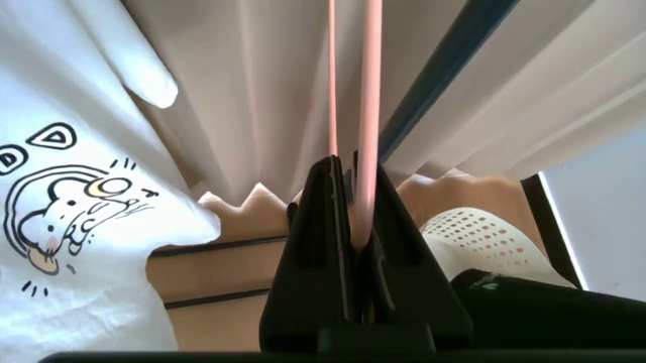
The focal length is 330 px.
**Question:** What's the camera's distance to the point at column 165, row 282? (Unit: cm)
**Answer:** 103.9 centimeters

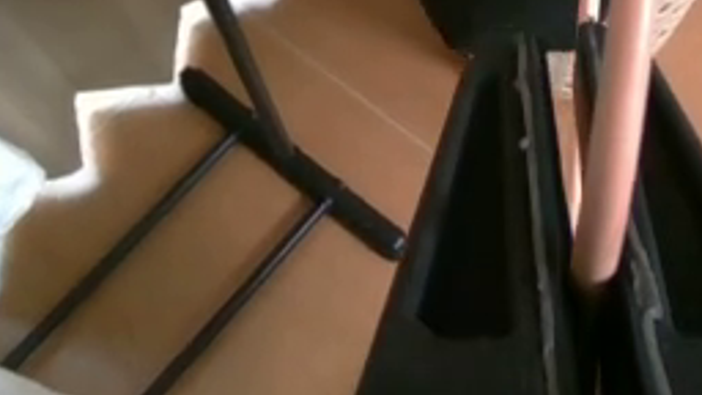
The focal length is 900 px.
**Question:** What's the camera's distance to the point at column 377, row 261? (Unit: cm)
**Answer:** 120.9 centimeters

